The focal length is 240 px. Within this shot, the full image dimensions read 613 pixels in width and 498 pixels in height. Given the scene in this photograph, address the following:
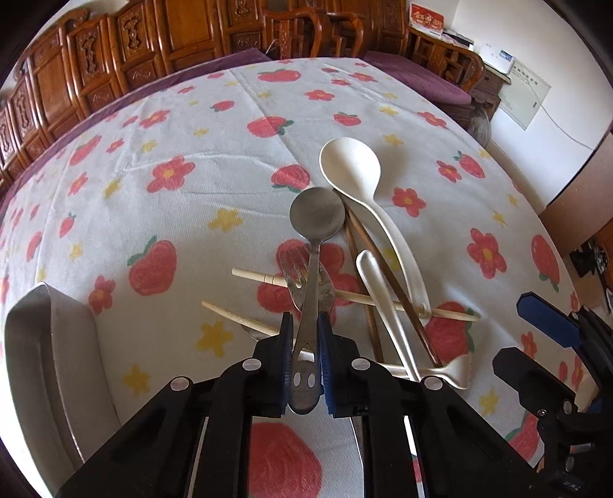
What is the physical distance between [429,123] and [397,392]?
36.9 cm

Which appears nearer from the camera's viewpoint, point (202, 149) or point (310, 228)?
point (310, 228)

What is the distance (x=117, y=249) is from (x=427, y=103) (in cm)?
50.9

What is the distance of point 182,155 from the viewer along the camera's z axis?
21.7 centimetres

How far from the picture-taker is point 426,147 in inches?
9.71

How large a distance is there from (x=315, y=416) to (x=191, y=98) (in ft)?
1.45

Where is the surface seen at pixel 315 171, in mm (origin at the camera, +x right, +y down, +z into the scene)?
(9, -83, 209)

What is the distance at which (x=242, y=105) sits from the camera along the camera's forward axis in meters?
0.27

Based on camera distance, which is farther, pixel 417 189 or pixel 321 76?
pixel 321 76

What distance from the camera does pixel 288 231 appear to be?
0.18m

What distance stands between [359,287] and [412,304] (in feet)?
0.13

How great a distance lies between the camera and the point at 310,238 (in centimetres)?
17.1

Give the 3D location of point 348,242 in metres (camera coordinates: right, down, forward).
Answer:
(0.032, -0.014, 0.177)

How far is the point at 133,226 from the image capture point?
174 mm

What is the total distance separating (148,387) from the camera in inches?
4.71

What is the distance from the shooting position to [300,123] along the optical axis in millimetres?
247

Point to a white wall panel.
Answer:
(524, 97)

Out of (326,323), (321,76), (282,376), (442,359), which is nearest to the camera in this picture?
(282,376)
